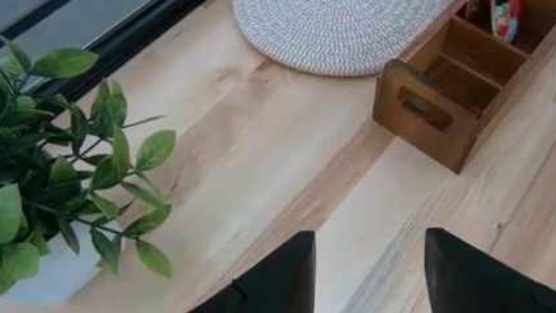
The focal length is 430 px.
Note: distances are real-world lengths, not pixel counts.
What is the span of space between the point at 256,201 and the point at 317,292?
0.078 metres

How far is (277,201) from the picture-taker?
29.9cm

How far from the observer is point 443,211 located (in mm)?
278

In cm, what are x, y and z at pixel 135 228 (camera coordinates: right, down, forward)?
(-7.4, 3.8, 23.4)

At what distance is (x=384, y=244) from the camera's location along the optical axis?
0.891ft

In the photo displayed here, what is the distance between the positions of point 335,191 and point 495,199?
4.39 inches

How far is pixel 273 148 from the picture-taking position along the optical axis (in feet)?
1.054

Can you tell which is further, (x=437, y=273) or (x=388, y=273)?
(x=388, y=273)

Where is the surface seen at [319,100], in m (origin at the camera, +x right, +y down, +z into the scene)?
(0.034, -0.045, 0.339)

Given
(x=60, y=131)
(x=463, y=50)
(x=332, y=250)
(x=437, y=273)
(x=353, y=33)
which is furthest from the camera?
(x=353, y=33)

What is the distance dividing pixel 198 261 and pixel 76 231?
0.081 m

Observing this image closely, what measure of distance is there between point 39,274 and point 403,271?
20.8cm

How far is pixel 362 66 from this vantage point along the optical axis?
0.342m

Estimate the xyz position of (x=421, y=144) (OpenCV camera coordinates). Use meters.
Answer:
(0.104, -0.009, 0.298)

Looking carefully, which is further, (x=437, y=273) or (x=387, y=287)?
(x=387, y=287)

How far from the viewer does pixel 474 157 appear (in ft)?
0.969

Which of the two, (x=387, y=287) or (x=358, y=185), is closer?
(x=387, y=287)

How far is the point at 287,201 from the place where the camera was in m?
0.298

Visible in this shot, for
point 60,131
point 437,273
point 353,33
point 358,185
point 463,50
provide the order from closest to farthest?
point 437,273, point 60,131, point 358,185, point 463,50, point 353,33

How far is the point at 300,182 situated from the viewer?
30.4 cm

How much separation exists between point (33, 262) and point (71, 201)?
0.043 m

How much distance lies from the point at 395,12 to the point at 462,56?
79 mm

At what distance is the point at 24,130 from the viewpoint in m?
0.221
